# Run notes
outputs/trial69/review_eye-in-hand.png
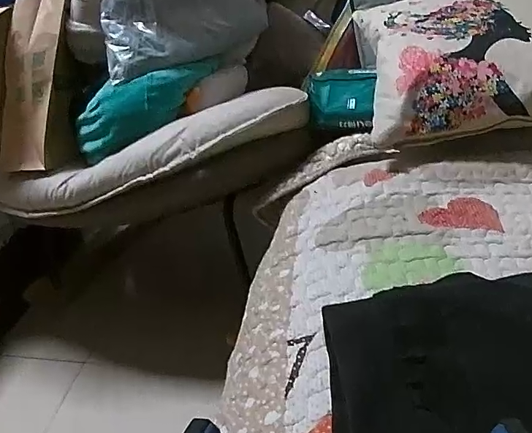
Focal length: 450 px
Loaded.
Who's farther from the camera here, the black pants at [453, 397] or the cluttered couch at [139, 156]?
the cluttered couch
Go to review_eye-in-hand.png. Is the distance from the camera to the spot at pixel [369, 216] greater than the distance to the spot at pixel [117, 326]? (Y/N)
N
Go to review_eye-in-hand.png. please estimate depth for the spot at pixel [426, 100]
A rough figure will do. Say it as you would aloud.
five hundred thirty-five millimetres
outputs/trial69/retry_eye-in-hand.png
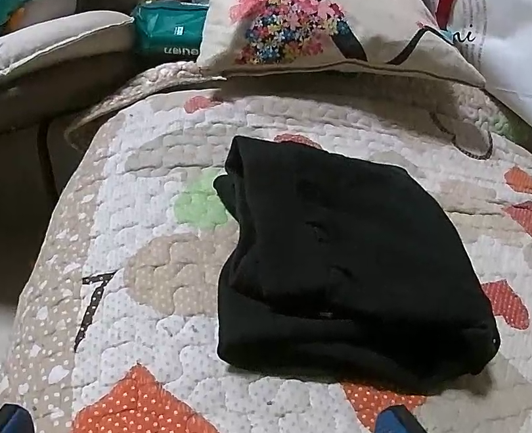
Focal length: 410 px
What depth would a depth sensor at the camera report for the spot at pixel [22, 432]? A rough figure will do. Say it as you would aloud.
eighty-three millimetres
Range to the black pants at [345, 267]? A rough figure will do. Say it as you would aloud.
two hundred thirty millimetres
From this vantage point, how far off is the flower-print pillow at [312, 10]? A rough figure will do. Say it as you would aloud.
four hundred fifty-six millimetres
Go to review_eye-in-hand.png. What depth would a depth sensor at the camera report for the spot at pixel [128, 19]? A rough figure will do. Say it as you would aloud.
six hundred ninety-two millimetres
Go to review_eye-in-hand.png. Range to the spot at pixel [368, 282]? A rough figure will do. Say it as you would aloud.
four hundred two millimetres
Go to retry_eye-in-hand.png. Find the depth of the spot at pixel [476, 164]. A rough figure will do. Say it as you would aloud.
five hundred eleven millimetres
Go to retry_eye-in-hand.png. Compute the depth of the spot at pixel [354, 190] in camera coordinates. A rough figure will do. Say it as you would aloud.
two hundred ninety millimetres
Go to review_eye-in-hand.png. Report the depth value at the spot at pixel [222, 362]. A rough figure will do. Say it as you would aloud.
eight hundred thirty-two millimetres
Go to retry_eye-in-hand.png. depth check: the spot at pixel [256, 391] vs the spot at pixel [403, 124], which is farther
the spot at pixel [403, 124]
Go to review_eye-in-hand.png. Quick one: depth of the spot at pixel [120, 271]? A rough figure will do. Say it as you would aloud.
one thousand two hundred two millimetres
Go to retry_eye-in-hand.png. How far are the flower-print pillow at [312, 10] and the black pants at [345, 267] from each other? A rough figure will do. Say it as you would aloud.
three hundred sixty-three millimetres
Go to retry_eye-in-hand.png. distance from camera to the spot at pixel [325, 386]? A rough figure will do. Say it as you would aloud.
two hundred seventeen millimetres
